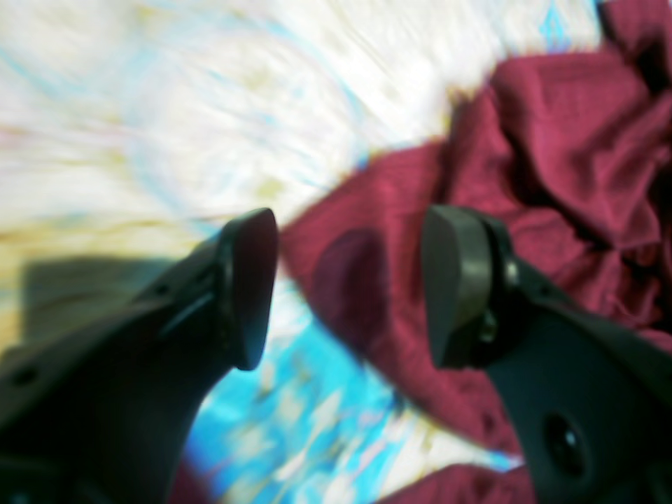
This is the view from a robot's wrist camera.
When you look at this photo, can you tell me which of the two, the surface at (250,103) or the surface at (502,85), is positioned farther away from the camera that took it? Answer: the surface at (502,85)
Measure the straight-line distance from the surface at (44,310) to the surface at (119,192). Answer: about 4.2 cm
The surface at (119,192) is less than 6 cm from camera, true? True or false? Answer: false
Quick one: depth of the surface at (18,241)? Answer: about 12.0 cm
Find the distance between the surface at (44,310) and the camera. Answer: about 12.2 cm
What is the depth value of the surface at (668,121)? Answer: about 26.0 cm
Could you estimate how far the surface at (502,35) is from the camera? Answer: about 20.4 cm
